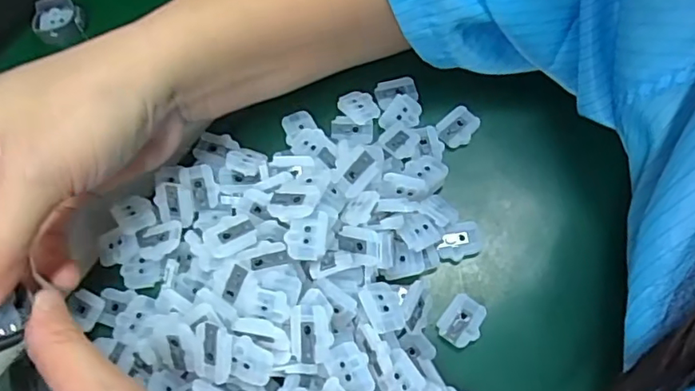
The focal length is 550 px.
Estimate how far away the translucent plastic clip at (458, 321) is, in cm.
24.3
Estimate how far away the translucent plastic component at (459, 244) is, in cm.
25.7
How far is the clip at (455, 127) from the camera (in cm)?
28.3
